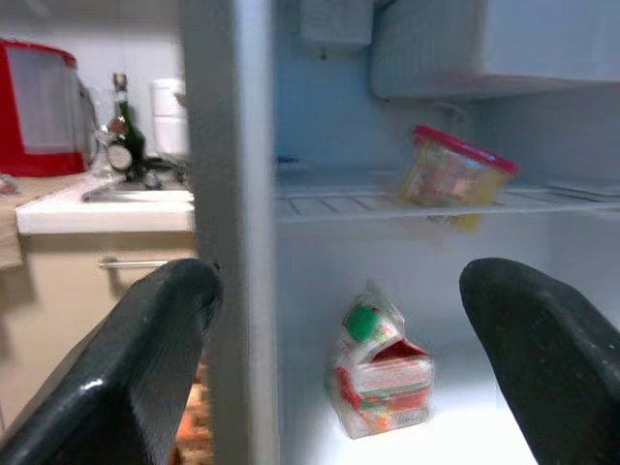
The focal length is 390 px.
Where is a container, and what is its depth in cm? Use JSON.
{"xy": [452, 173], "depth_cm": 33.8}
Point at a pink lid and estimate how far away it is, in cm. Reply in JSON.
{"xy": [422, 131], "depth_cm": 34.0}
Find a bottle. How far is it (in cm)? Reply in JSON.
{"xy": [130, 139], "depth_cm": 95.6}
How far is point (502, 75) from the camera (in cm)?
28.9
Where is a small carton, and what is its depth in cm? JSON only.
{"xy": [380, 375], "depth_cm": 31.0}
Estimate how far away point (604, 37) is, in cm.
29.3
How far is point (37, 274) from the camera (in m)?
0.594
